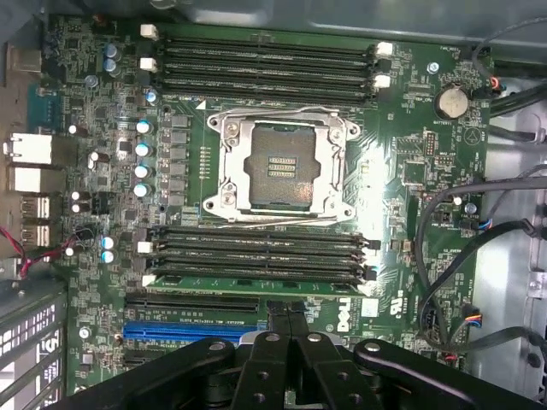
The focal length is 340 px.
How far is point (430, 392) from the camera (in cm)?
8.4
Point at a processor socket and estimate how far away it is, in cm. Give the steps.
Pixel: (282, 157)
Opposite edges: (219, 162), (344, 166)
Apparent size = sqrt((344 - 219)^2 + (166 - 162)^2) = 125 px
Physical size ≈ 8.3 cm
Depth = focal length * physical size / apparent size = 340 * 8.3 / 125 = 22.6 cm
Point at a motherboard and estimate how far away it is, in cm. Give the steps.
Pixel: (232, 170)
Opposite edges: (24, 200), (414, 232)
Apparent size = sqrt((414 - 24)^2 + (232 - 200)^2) = 391 px
Physical size ≈ 25.6 cm
Depth = focal length * physical size / apparent size = 340 * 25.6 / 391 = 22.3 cm
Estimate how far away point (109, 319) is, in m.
0.232
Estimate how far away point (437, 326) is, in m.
0.238
